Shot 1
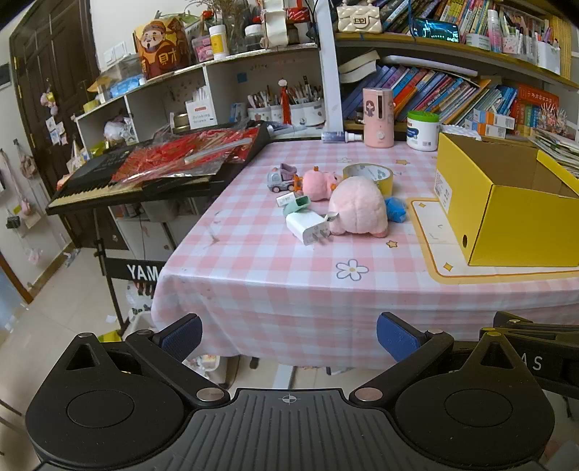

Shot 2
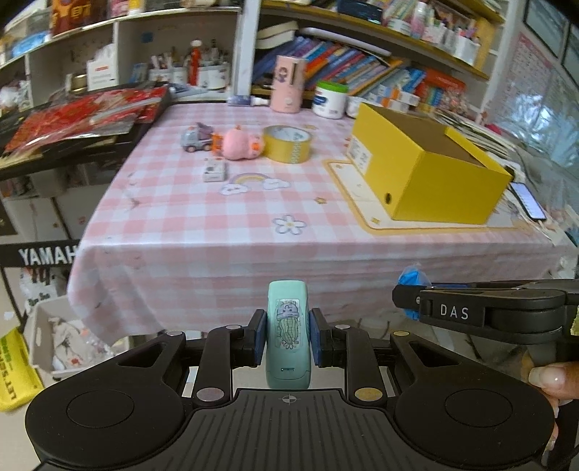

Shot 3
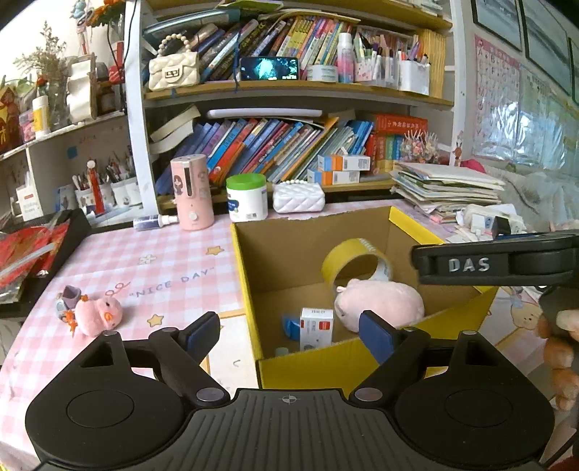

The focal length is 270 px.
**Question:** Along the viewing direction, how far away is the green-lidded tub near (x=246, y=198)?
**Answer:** 57.8 cm

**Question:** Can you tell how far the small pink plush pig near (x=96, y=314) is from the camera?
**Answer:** 29.2 cm

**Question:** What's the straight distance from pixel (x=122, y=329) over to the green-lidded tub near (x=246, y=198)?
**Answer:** 37.2 cm

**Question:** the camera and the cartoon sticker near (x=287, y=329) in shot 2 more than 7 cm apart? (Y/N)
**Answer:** Y

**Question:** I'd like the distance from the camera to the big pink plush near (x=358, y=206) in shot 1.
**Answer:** 33.1 cm

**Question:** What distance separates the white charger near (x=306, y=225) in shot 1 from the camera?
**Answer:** 36.5 cm

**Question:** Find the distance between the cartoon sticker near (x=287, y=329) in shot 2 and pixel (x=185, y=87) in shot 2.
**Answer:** 91.9 cm

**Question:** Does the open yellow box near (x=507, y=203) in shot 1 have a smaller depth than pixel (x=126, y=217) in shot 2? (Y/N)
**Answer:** Y

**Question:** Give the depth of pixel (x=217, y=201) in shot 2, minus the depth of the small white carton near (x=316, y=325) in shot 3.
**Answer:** 11.0 cm

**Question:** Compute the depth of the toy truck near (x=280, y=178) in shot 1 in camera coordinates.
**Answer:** 49.9 cm

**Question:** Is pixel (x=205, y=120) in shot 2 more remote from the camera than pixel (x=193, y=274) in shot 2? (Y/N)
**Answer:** Y

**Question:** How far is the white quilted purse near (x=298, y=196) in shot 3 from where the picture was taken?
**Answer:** 63.6 cm

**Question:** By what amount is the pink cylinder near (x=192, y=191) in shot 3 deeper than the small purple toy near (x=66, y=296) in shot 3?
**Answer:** 23.8 cm

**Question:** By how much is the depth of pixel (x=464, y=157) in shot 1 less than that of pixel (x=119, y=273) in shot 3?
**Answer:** 14.3 cm

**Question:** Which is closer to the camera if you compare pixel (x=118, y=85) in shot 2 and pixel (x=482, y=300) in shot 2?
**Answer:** pixel (x=482, y=300) in shot 2

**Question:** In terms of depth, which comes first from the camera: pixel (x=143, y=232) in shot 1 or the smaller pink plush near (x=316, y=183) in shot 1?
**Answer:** the smaller pink plush near (x=316, y=183) in shot 1

